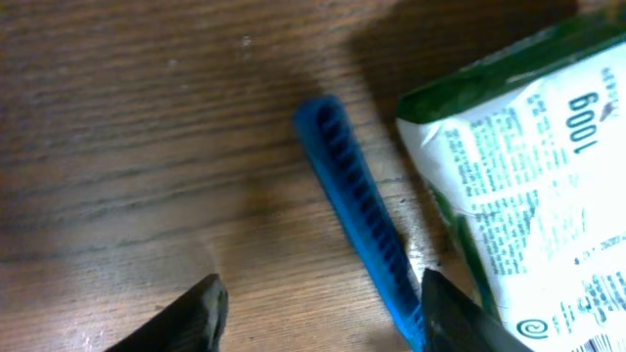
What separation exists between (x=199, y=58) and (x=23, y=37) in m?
0.04

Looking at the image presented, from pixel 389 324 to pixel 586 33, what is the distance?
0.321 feet

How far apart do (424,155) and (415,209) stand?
0.03 m

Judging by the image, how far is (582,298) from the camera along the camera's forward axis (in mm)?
74

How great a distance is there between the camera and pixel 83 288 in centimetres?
9.6

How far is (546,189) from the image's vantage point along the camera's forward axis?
0.06 metres

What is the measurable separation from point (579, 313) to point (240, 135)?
0.09 metres

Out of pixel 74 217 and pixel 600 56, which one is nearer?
pixel 600 56

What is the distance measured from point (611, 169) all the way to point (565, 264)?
0.074 feet

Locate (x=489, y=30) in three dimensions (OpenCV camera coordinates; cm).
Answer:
(4.5, -3.7, 8.0)

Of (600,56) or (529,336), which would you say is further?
(529,336)

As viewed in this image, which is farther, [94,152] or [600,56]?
[94,152]

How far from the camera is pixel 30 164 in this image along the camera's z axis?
82 mm

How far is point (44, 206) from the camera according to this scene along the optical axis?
0.282ft

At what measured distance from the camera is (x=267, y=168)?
8.7 centimetres

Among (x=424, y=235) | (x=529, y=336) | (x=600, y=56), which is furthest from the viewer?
(x=424, y=235)

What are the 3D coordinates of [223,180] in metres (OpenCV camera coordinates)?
(-0.024, 0.002, 0.088)

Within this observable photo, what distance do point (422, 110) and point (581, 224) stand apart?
0.138 feet

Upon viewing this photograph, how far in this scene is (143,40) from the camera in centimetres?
7.4

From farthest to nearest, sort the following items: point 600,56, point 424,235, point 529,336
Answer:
point 424,235 → point 529,336 → point 600,56

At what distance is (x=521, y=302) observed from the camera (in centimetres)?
7.3

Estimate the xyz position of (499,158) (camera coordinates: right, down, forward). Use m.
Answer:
(0.037, -0.003, 0.061)

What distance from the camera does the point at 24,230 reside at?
0.09 meters
